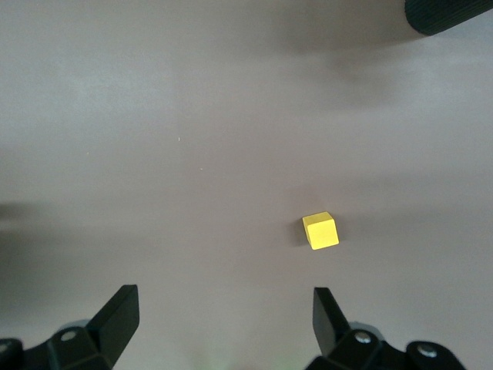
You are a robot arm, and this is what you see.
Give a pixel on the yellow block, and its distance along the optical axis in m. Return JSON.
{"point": [321, 230], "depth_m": 0.534}
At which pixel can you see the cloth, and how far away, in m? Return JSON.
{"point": null, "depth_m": null}
